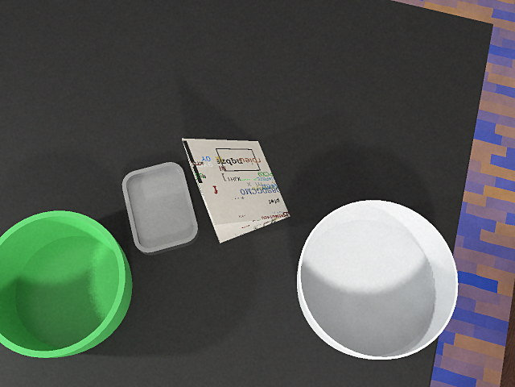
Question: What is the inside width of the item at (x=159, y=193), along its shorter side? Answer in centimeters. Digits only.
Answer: 5.1

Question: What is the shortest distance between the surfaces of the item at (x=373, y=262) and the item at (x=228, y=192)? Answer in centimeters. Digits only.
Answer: 3.1

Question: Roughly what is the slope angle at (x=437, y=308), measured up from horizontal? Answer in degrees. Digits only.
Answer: 86

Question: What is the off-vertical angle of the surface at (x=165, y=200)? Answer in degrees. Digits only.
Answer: 90

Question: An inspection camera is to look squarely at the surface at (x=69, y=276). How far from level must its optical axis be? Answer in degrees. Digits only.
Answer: 90

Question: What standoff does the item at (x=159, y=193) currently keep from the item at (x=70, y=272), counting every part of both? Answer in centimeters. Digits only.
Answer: 1.3

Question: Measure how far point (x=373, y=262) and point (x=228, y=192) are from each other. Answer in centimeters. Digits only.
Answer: 14.6

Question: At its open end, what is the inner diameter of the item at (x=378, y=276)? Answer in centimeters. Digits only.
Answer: 12.6

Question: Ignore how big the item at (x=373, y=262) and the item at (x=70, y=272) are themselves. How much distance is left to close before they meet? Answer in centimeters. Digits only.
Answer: 13.9

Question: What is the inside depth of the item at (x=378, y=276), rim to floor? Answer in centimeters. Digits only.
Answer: 4.9

